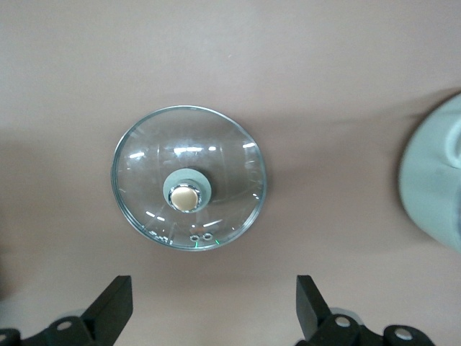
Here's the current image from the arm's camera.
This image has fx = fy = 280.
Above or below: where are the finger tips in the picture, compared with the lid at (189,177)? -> below
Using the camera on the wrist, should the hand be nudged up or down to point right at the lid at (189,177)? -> up
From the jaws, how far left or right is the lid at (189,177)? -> left by 0.053 metres
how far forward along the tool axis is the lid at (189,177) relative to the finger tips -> 0.243 metres
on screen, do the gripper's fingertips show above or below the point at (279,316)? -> above
